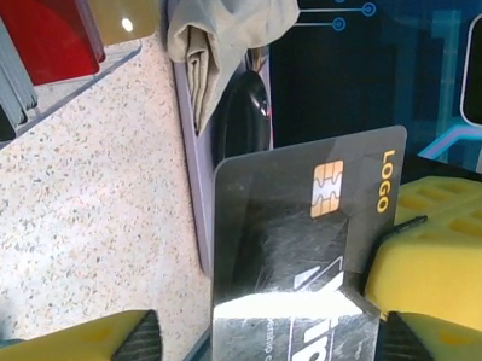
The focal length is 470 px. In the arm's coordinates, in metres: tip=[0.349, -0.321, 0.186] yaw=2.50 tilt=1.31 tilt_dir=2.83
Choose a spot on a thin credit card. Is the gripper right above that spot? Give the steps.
Thin credit card: pixel (305, 211)
Going straight down, the gripper lands at: (252, 332)
Error right in the image ≈ 0.008 m
Error up in the image ≈ 0.023 m
Image right, in the arm's axes = (cos(yaw), sin(yaw)) = (cos(2.50), sin(2.50)) = (-0.801, 0.598)
Image up, in the arm's axes = (-sin(yaw), cos(yaw)) = (-0.598, -0.801)
Move = error right × image right + error up × image up = 0.008 × (-0.801, 0.598) + 0.023 × (-0.598, -0.801) = (-0.020, -0.014) m
Target = tip + move = (0.349, -0.321) + (-0.020, -0.014) = (0.329, -0.335) m
Distance to move = √((-0.020)² + (-0.014)²) = 0.024 m
Lined up (within 0.02 m)? 0.024 ≥ 0.02, so no
